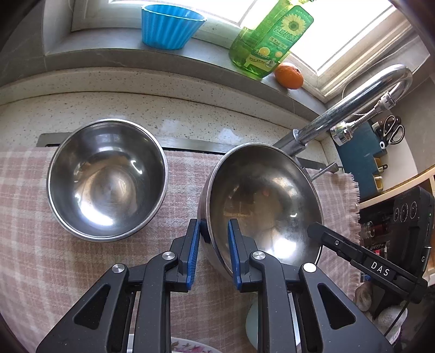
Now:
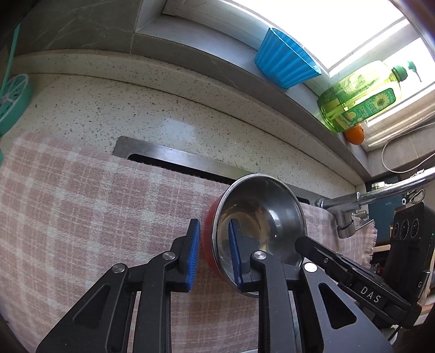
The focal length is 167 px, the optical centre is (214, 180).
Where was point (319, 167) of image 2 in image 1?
[255, 122]
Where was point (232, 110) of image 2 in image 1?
[129, 87]
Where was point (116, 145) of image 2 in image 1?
[38, 142]
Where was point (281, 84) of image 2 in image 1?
[166, 47]
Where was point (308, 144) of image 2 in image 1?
[227, 98]
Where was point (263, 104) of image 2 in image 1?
[154, 71]
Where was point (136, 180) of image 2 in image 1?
[39, 159]
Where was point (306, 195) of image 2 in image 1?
hidden
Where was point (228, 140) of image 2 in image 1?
[124, 113]
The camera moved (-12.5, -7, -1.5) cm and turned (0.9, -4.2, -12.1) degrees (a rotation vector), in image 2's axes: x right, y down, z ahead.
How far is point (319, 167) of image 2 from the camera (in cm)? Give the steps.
Match in image 1: (255, 122)
Lens distortion: too large to triangulate
Estimated depth ≈ 36.9 cm
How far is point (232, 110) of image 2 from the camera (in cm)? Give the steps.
Match in image 1: (129, 87)
Lens distortion: too large to triangulate
Estimated depth ≈ 25.8 cm
